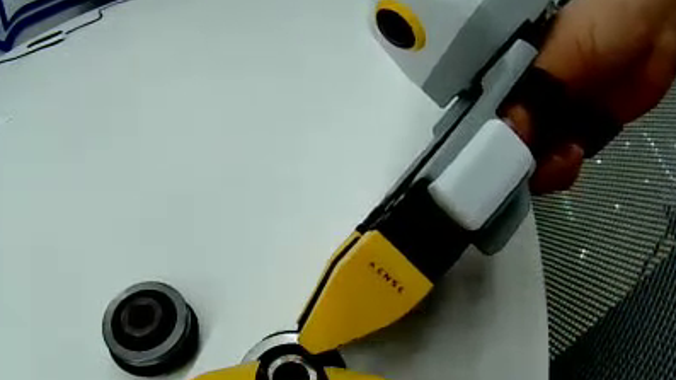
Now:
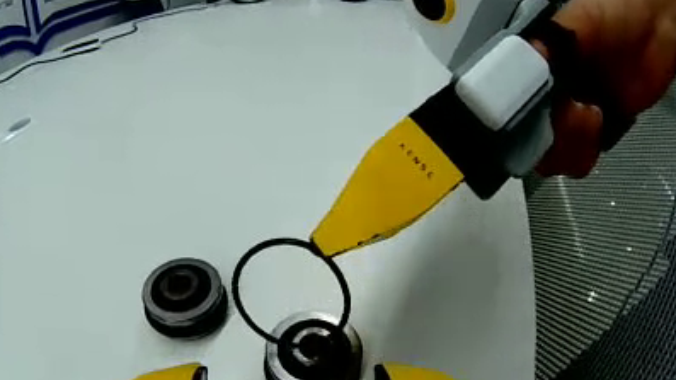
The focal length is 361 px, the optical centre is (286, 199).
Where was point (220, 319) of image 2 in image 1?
[192, 349]
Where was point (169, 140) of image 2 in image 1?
[131, 136]
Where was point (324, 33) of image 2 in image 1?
[295, 4]
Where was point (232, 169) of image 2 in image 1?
[198, 164]
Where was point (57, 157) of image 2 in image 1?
[16, 166]
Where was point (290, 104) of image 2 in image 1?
[261, 84]
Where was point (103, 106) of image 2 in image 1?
[63, 103]
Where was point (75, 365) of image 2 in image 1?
out of view
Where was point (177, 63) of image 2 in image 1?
[141, 49]
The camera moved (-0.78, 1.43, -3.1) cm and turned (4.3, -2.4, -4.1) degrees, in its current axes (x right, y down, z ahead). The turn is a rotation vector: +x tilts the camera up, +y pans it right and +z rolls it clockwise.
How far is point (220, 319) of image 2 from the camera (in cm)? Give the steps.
In image 1: (192, 349)
Lens distortion: too large to triangulate
Estimated depth ≈ 17.6 cm
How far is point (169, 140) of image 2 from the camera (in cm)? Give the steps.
In image 1: (131, 136)
Lens distortion: too large to triangulate
Estimated depth ≈ 33.8 cm
